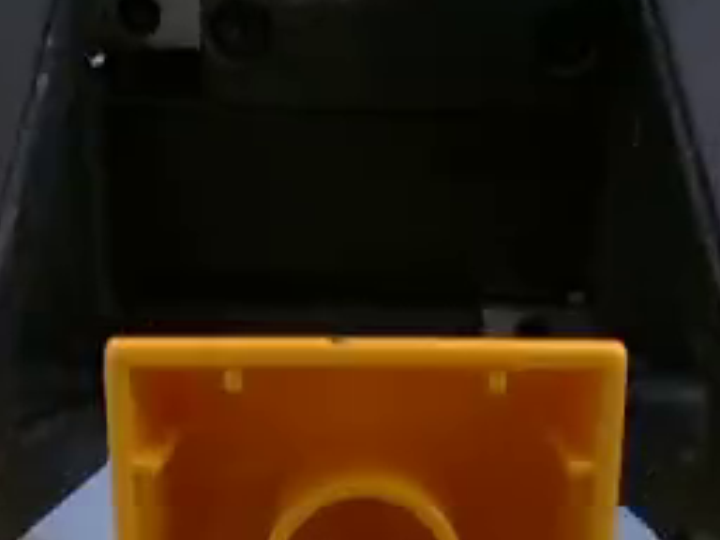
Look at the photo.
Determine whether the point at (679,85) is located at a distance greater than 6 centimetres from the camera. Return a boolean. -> True
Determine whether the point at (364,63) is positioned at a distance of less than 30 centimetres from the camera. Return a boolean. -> True
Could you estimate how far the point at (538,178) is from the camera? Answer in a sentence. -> The camera is 15.0 centimetres from the point at (538,178).
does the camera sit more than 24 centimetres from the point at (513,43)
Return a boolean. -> False
